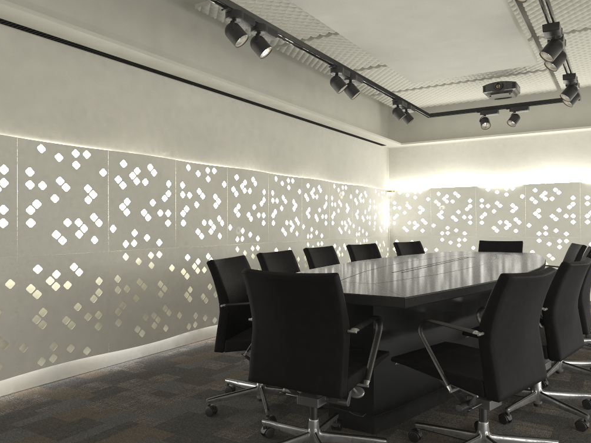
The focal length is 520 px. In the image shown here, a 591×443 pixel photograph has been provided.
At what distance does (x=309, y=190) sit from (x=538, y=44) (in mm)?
2659

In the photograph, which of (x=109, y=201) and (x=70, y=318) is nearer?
(x=70, y=318)

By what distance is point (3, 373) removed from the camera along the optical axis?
2768 millimetres

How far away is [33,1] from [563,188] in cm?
576

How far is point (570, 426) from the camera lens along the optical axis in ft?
7.75

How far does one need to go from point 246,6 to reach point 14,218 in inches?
84.0

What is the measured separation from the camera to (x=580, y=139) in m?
6.24

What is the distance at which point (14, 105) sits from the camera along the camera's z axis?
2.90m

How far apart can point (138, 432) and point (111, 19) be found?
2600mm

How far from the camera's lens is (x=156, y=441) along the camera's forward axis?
7.30 ft

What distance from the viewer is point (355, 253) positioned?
4384mm

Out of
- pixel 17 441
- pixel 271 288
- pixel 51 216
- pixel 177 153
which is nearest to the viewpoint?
pixel 271 288

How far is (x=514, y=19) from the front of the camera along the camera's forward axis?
3.18 meters

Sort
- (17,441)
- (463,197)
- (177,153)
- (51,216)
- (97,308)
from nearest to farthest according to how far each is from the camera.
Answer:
(17,441)
(51,216)
(97,308)
(177,153)
(463,197)

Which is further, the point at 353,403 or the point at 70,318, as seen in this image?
the point at 70,318

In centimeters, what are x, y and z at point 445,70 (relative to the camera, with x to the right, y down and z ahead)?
(120, -121, 417)

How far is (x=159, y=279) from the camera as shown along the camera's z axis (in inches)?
147

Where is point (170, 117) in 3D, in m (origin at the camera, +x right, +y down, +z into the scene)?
(-0.94, -0.78, 3.90)

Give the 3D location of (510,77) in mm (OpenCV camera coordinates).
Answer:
(2316, -1546, 5591)

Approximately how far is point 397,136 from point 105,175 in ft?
16.4

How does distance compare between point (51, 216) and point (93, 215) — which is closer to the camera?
point (51, 216)

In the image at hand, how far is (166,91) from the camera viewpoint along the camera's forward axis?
387 centimetres

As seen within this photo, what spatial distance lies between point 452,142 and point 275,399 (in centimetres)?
523
